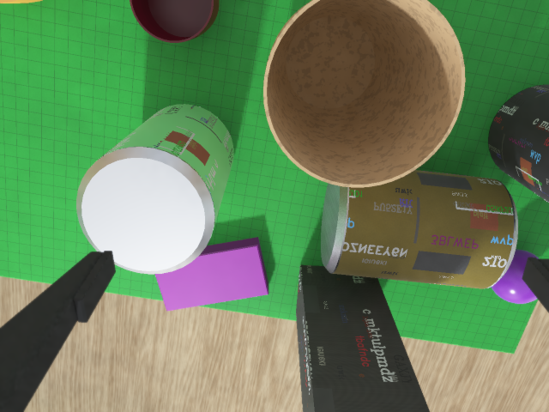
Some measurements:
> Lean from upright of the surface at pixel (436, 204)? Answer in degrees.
45°
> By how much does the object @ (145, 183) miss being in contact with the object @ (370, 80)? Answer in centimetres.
4.0 cm
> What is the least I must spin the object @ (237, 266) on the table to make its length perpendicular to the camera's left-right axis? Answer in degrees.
79°
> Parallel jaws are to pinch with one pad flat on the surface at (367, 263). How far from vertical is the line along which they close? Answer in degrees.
23°
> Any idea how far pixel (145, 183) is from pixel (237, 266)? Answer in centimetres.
15.1 cm
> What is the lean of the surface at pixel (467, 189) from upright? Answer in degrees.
23°
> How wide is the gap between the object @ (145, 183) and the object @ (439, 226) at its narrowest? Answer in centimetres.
6.8 cm
